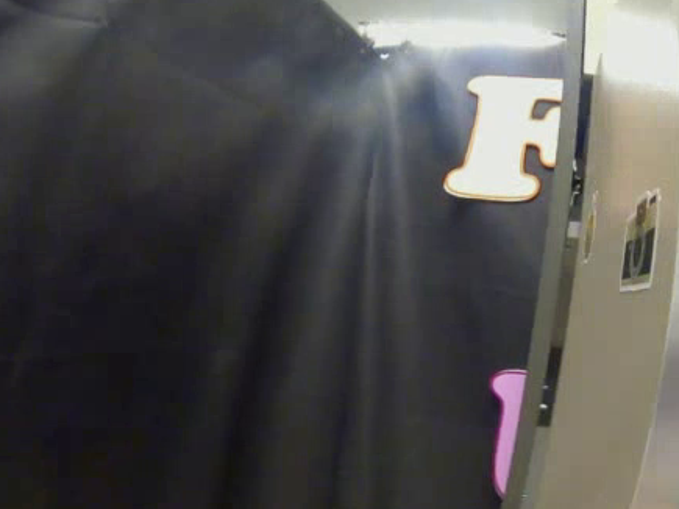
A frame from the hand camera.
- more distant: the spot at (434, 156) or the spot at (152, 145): spot at (434, 156)
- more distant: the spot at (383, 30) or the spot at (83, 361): spot at (383, 30)
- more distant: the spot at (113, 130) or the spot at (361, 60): spot at (361, 60)
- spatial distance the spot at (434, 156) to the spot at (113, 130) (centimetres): 52.3
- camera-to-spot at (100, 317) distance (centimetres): 57.0
